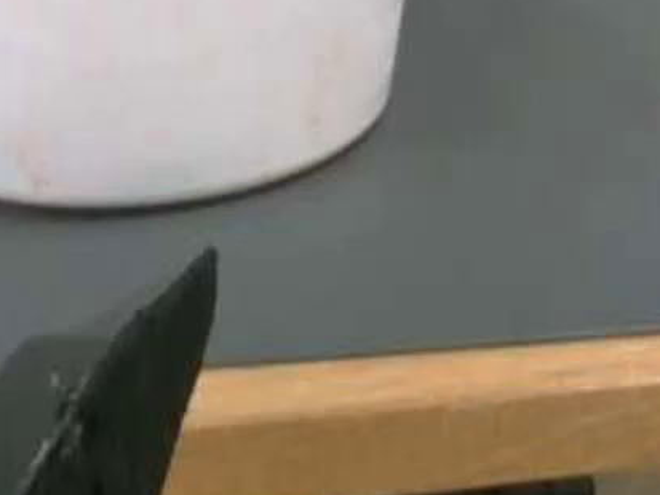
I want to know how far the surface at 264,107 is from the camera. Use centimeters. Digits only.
26.5
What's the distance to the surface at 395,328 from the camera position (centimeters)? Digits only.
22.5
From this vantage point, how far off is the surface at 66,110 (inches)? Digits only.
10.0
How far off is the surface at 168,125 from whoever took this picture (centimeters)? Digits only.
25.8
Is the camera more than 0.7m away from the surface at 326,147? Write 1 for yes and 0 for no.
0
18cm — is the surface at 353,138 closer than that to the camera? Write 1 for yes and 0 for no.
0
